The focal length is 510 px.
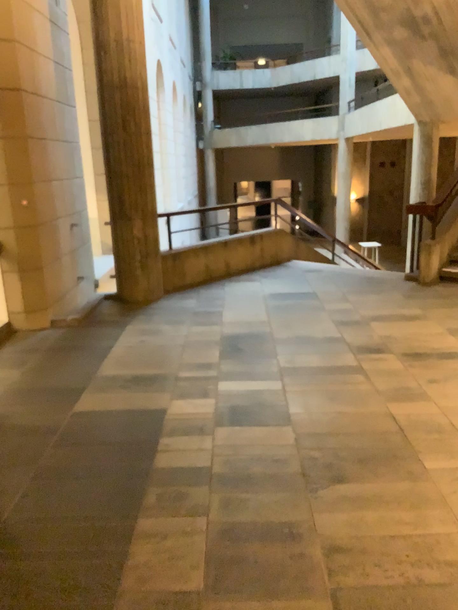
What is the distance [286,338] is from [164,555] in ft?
8.44

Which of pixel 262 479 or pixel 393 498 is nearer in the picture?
pixel 393 498

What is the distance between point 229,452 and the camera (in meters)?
2.71

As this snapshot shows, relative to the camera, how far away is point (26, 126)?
460 centimetres

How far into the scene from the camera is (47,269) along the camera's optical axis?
4.97m

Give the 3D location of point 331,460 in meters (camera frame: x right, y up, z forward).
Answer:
(0.53, -0.83, 2.62)

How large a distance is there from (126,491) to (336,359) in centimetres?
202

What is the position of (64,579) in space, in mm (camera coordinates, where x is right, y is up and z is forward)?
(-613, -1054, 1921)

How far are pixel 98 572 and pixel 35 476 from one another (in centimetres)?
77

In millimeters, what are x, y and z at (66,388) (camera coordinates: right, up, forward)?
(-1117, -625, 3551)

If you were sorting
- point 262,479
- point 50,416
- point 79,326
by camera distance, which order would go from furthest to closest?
point 79,326 → point 50,416 → point 262,479

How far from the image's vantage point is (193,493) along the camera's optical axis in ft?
7.82

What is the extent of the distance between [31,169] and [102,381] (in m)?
2.23

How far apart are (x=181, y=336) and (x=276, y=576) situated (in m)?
2.76

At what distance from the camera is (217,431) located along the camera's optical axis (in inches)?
115

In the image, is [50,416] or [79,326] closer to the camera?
[50,416]

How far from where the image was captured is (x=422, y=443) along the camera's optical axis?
2.72 metres

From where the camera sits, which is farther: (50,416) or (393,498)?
(50,416)

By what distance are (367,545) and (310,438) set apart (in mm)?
823

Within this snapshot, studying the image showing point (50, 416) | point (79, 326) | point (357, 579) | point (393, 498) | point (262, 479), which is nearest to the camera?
point (357, 579)

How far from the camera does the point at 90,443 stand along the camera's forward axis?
2.83 m

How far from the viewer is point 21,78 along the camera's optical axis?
4.52 metres

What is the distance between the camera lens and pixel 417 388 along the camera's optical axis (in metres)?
3.37
